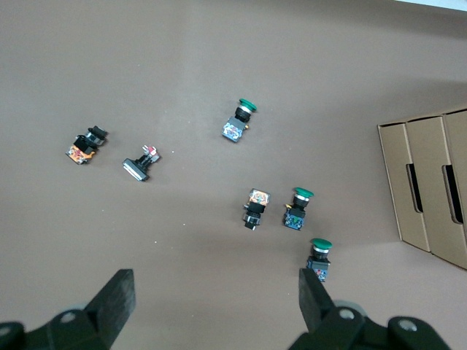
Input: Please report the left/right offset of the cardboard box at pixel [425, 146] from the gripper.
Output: 31.2 cm to the right
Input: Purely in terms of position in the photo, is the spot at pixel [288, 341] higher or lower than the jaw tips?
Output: Lower
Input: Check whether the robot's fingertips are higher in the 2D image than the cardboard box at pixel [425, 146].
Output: No
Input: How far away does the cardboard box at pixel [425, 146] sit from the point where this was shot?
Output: About 43.8 cm
